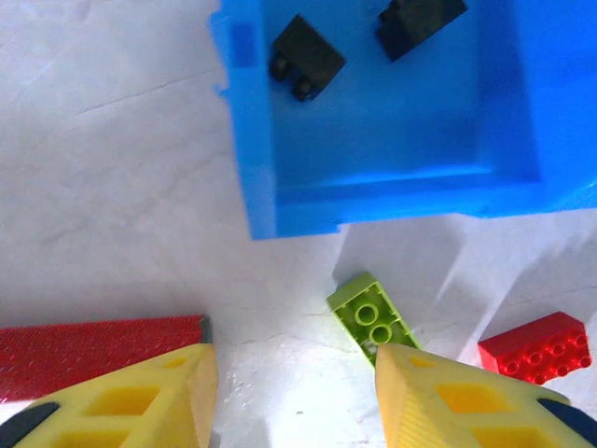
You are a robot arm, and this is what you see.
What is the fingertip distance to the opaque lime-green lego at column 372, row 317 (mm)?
132 mm.
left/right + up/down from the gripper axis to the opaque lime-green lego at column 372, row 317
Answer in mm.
46 mm to the right / 71 mm down.
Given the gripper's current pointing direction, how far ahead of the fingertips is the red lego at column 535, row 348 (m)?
0.106 m.
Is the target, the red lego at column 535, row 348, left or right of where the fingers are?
Right.
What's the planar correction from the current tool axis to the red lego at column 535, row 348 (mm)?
155 mm to the right / 101 mm down.
